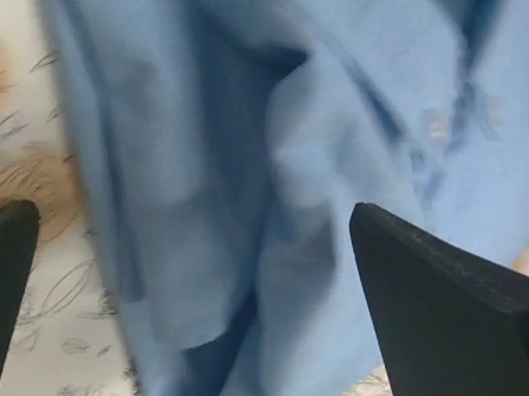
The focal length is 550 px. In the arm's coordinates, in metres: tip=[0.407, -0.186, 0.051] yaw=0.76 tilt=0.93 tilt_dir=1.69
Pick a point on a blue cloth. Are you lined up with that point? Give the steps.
Blue cloth: at (283, 60)
Spot straight below the gripper: (181, 209)
Offset right in the picture ~ 0.022 m
Offset up in the picture ~ 0.042 m
Picture right, in the arm's axes = (cos(yaw), sin(yaw)) = (cos(0.76), sin(0.76)) = (0.725, 0.689)
Picture up, in the arm's axes = (-sin(yaw), cos(yaw)) = (-0.689, 0.725)
Move = offset right * picture right + offset up * picture up = 0.022 * (0.725, 0.689) + 0.042 * (-0.689, 0.725) = (-0.013, 0.046) m
Goal = tip + move = (0.407, -0.186) + (-0.013, 0.046) = (0.394, -0.140) m
Length of the move = sqrt((-0.013)**2 + 0.046**2) = 0.048 m
Lined up (within 0.02 m)? 0.048 >= 0.02, so no
